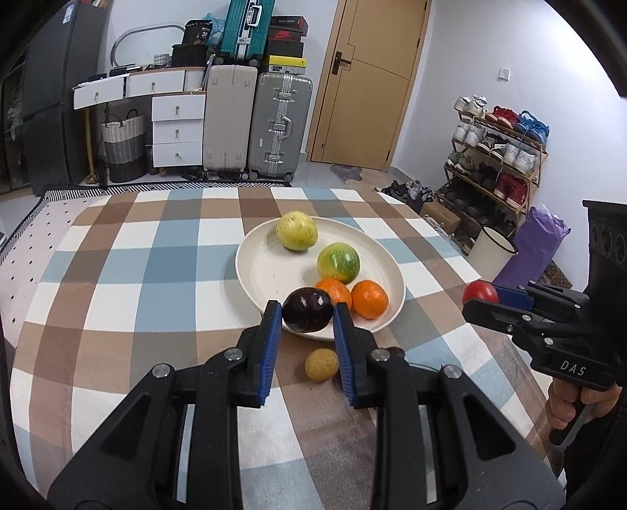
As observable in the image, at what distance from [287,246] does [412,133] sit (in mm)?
2987

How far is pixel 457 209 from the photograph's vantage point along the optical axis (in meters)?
1.605

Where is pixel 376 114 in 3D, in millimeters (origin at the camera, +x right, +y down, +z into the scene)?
(819, -1565, 2486)

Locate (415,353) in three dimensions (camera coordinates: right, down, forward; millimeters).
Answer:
(131, 130, 251)

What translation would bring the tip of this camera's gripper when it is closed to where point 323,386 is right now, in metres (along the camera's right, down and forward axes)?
(0.016, 0.102, 0.077)

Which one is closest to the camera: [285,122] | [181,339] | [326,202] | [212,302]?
[181,339]

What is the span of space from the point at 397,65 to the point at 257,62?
1833 mm

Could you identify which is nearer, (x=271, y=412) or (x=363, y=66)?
(x=271, y=412)

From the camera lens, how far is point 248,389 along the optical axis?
6.4 cm

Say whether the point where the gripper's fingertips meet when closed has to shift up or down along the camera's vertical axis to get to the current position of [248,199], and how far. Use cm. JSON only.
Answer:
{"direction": "up", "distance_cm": 12.8}

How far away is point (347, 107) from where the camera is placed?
7.697 feet

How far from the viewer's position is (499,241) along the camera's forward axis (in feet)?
3.825

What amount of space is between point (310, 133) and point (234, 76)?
1.261 meters

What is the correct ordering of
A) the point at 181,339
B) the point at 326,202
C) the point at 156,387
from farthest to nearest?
the point at 326,202 > the point at 181,339 > the point at 156,387

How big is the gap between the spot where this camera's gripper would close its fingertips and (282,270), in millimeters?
198

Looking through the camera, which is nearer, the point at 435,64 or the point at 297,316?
the point at 297,316

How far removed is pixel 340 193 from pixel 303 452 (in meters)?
0.538

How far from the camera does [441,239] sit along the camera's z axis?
0.505m

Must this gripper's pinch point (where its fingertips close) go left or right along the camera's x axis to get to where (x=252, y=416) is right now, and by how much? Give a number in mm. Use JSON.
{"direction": "left", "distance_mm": 48}

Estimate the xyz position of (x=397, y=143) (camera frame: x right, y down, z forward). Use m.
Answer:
(1.195, -1.354, 2.816)

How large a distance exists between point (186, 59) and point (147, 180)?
96.4 centimetres

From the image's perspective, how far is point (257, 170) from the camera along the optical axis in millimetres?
1739

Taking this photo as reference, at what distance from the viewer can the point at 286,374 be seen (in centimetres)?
21.1

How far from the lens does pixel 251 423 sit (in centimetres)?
16.4

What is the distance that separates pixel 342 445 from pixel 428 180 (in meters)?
2.732

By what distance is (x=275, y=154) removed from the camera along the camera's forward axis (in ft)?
5.557
